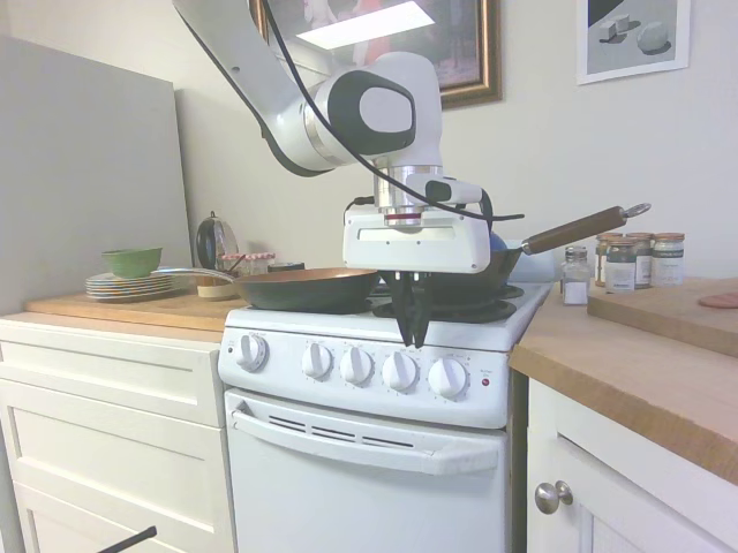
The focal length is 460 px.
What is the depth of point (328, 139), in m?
0.47
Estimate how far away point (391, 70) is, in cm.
49.7
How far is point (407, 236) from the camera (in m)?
0.56
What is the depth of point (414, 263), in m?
0.55
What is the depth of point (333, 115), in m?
0.45
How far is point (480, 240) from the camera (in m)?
0.51
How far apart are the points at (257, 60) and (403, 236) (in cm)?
25.9
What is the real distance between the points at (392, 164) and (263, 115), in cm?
16.2
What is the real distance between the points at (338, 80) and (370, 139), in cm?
6.6
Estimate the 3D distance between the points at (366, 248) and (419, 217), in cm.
9.0
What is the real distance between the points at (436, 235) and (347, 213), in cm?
14.8
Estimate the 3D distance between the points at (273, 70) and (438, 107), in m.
0.20
